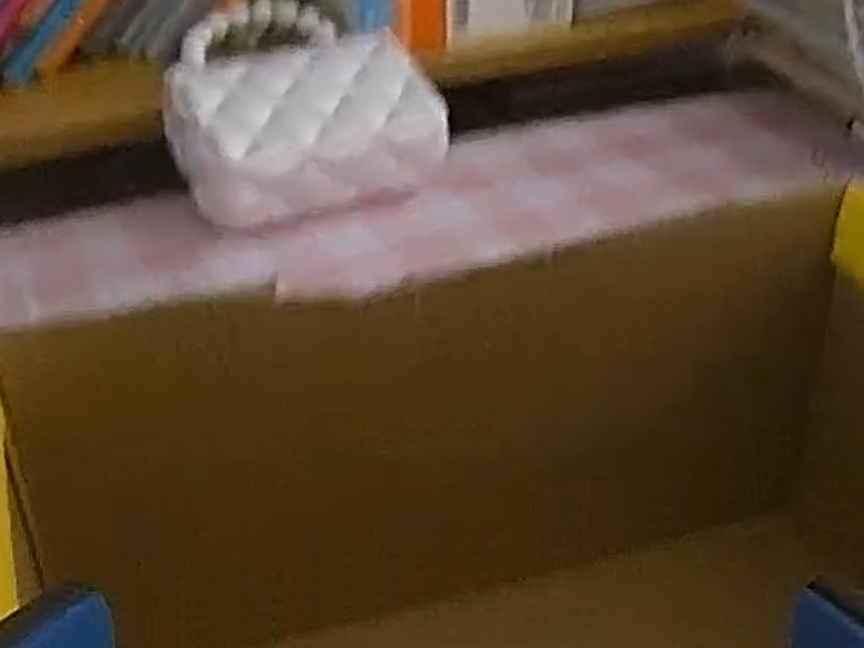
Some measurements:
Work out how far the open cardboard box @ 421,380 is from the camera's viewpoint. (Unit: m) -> 0.281
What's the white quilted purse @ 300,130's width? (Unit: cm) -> 13.0
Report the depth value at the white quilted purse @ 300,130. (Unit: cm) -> 51.6
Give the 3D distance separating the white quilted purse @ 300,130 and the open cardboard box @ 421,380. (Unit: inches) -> 10.4
